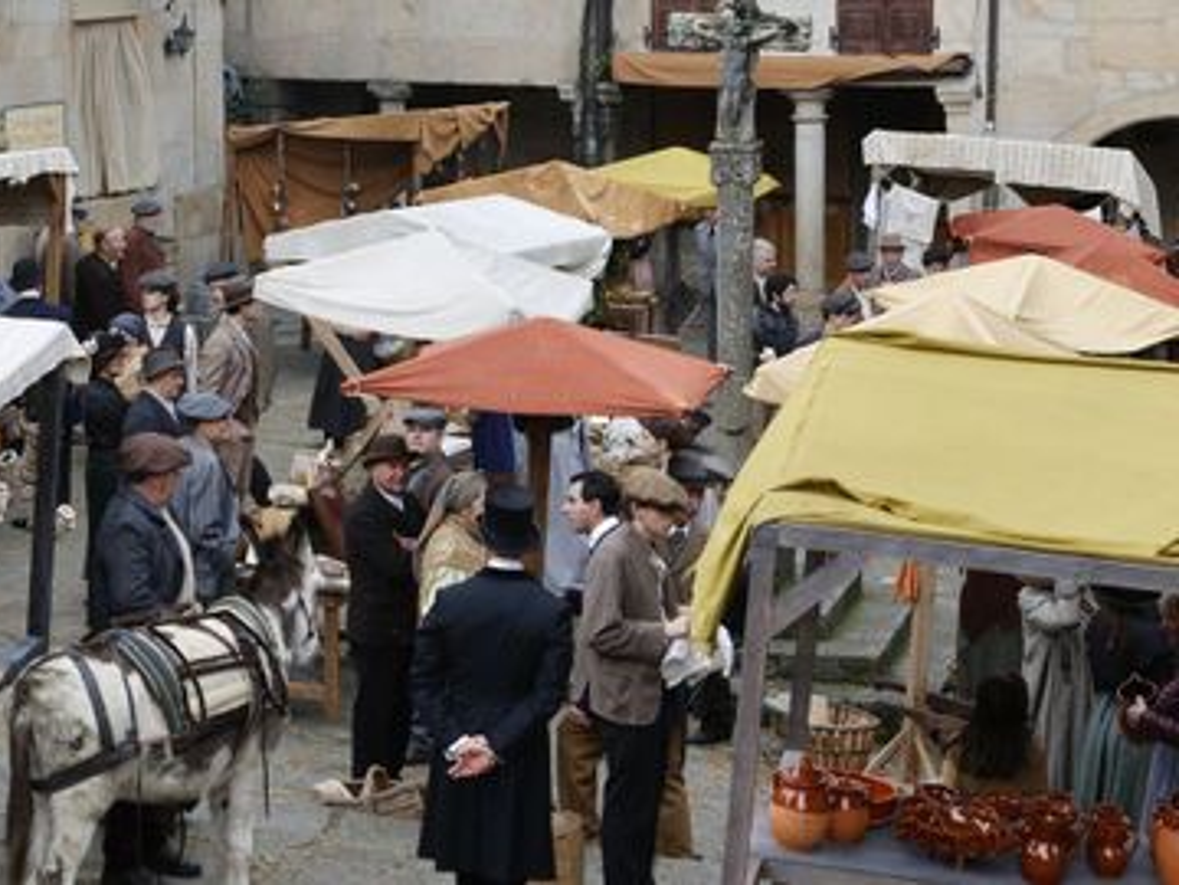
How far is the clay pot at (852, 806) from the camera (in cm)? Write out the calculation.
Edge pixels: (849, 777), (844, 844)
Real size ~ 21.1 cm
Size in pixels = sqrt((849 - 844)**2 + (844 - 777)**2) = 67 px
Focal length ~ 3170 px
Distance = focal length * real size / size in pixels = 3170 * 21.1 / 67 = 998.3 cm
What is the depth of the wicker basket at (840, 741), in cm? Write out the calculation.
Edge pixels: (809, 730), (878, 730)
Real size ~ 30.1 cm
Size in pixels = 878 - 809 = 69 px
Distance = focal length * real size / size in pixels = 3170 * 30.1 / 69 = 1382.9 cm
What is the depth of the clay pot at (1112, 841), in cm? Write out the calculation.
Edge pixels: (1109, 804), (1109, 878)
Real size ~ 22.9 cm
Size in pixels = 878 - 804 = 74 px
Distance = focal length * real size / size in pixels = 3170 * 22.9 / 74 = 981.0 cm
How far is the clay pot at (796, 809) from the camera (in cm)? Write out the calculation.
Edge pixels: (801, 756), (801, 851)
Real size ~ 29.5 cm
Size in pixels = 851 - 756 = 95 px
Distance = focal length * real size / size in pixels = 3170 * 29.5 / 95 = 984.4 cm
